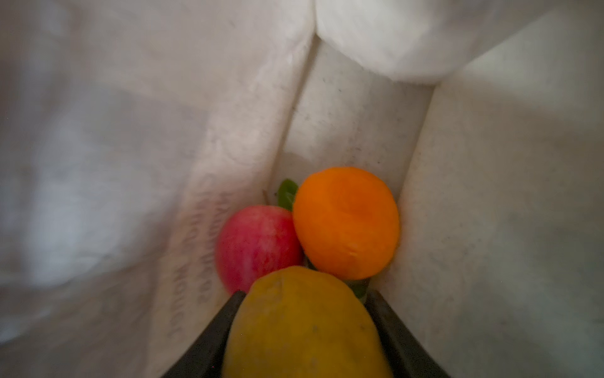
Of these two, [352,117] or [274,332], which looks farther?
[352,117]

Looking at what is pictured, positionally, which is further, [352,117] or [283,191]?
[283,191]

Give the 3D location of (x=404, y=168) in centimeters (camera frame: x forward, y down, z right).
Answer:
(14.5, -0.9, 6.8)

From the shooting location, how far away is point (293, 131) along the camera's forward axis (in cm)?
16.8

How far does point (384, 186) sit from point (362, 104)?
0.06 meters

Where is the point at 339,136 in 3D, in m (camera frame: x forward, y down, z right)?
(0.157, -0.032, 0.026)

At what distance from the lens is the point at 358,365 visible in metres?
0.06

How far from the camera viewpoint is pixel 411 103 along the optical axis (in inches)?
5.46

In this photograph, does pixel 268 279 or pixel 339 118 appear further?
pixel 339 118

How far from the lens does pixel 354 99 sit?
0.15 metres

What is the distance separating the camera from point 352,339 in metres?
0.07

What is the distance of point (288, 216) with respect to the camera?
14.5 centimetres

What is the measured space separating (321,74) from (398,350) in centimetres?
15.3

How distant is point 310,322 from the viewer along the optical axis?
2.63 inches

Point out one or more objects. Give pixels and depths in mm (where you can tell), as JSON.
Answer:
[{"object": "dull yellow fruit", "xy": [304, 327], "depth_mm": 66}, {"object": "glossy red apple", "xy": [258, 245]}]

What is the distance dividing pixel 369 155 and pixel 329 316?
108 mm

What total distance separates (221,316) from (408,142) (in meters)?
0.14

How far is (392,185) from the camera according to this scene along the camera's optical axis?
148 millimetres
